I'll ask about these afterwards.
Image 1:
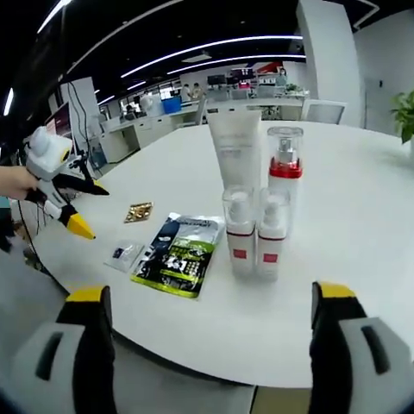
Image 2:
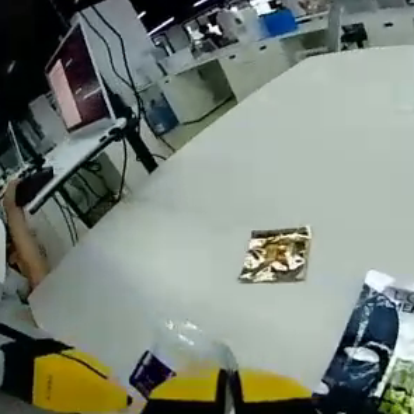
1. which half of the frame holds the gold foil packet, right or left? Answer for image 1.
left
